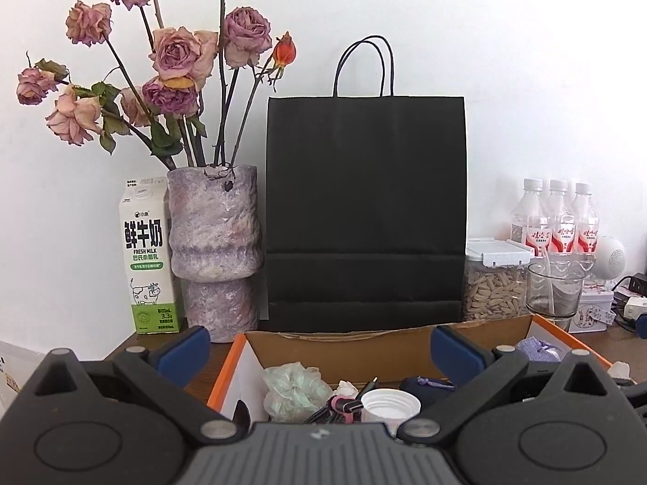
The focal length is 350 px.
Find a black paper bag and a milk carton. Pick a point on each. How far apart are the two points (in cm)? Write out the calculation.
Black paper bag: pixel (366, 178), depth: about 41.6 cm
Milk carton: pixel (144, 214), depth: about 44.4 cm
Gap in the image plane: about 30.6 cm
Depth gap = 44.4 - 41.6 = 2.8 cm
Straight-line distance = sqrt(gap in the image plane^2 + depth gap^2) = sqrt(30.6^2 + 2.8^2) = 30.7 cm
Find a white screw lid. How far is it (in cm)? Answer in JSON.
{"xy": [556, 184], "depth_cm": 47.9}
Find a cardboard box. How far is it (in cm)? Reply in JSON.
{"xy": [392, 356], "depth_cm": 33.9}
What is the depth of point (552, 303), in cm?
38.6
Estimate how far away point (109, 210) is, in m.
0.542
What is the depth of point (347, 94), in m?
0.498
